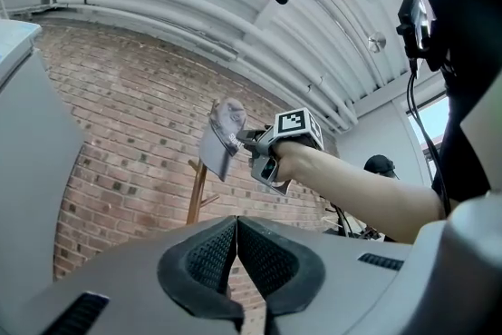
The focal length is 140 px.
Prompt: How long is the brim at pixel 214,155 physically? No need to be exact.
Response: 12 centimeters

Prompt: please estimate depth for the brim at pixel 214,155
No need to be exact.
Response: 33 centimeters

